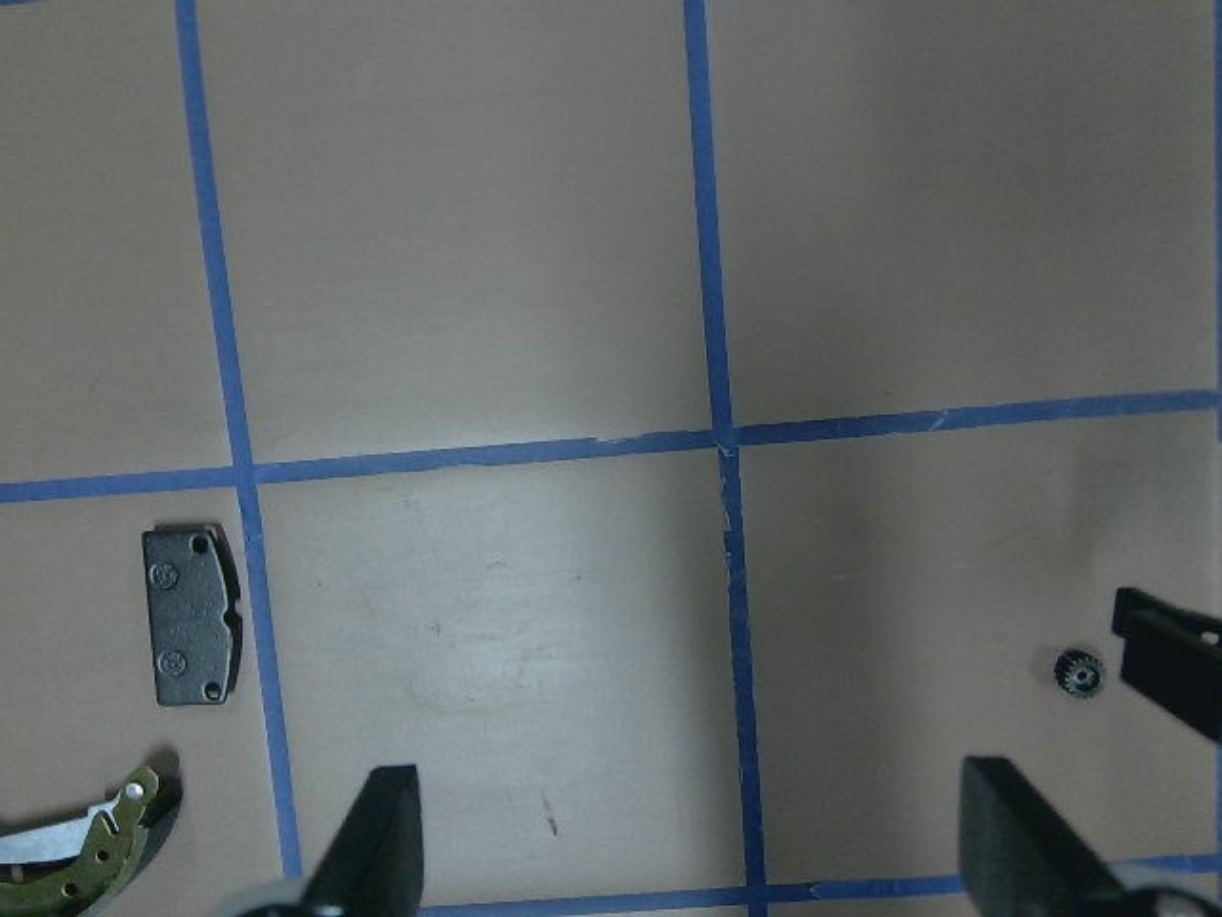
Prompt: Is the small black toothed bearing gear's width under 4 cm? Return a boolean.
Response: true

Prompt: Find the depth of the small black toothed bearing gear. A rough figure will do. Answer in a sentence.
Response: The small black toothed bearing gear sits about 44 cm away.

